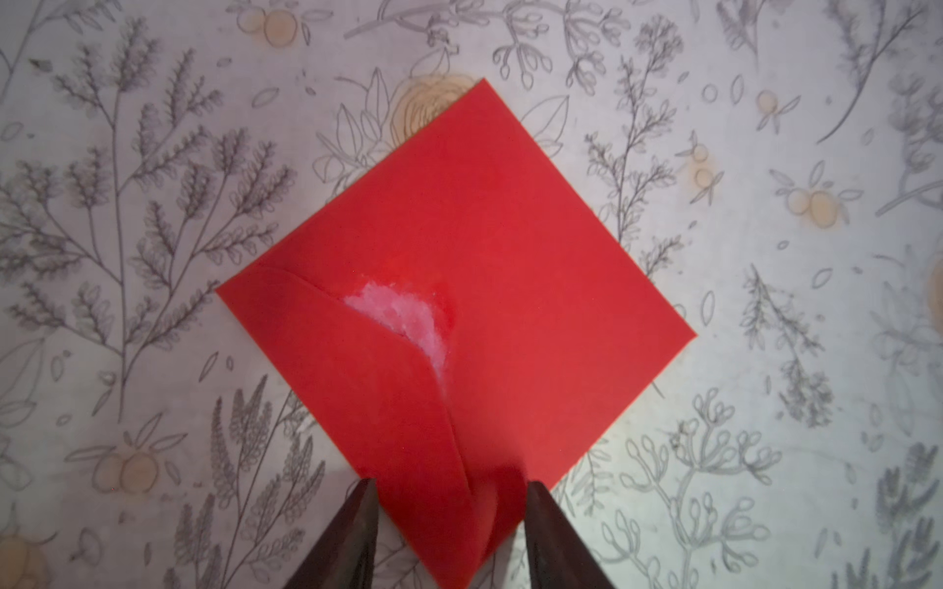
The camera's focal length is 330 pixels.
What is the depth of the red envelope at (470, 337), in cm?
9.4
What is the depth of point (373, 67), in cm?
10.3
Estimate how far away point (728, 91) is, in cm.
11.2
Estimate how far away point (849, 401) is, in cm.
10.6
